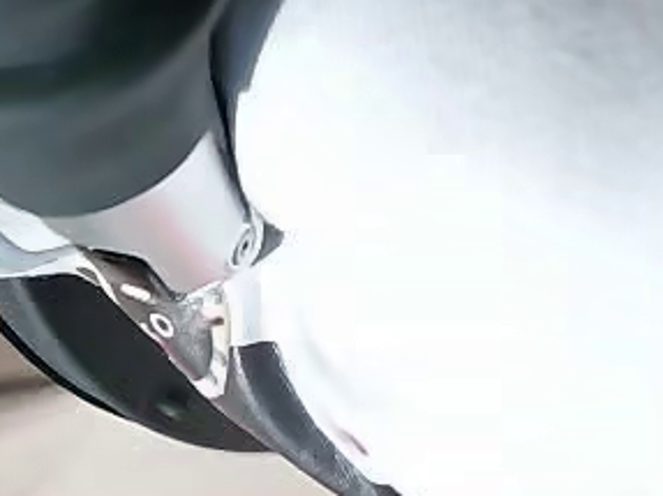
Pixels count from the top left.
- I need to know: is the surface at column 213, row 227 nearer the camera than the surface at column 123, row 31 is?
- No
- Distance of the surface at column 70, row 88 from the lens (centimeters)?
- Around 8.1 centimeters
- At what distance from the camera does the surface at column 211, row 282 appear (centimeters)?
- Around 12.9 centimeters
